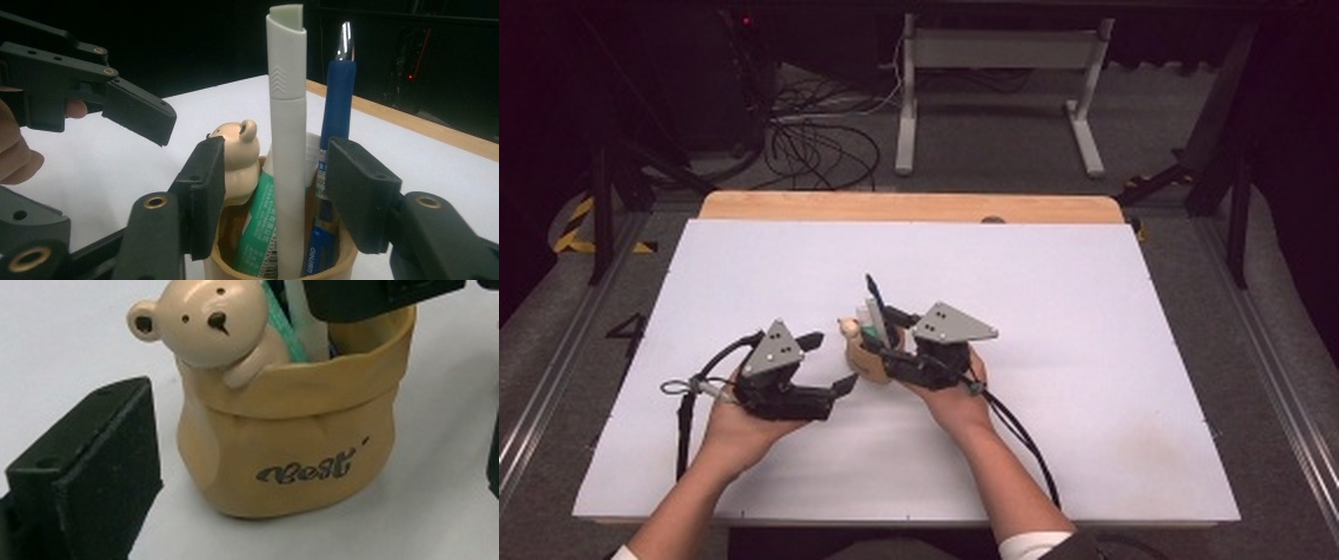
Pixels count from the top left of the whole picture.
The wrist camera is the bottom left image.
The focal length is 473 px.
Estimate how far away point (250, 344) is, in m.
0.119
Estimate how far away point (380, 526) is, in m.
0.184
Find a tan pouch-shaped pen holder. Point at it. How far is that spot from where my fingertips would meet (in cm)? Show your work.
Where the fingertips would meet: pixel (311, 409), depth ≈ 10.8 cm
Tan pouch-shaped pen holder: pixel (298, 439), depth ≈ 14.8 cm
Ahead = object depth - fingertip depth = 14.8 - 10.8 = 4.0 cm
Right of the fingertips ≈ -0.2 cm
Down from the fingertips ≈ 0.7 cm
Total distance = √(ahead² + right² + down²) = √(4.0² + (-0.2)² + 0.7²) = 4.1 cm
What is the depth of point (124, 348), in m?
0.255
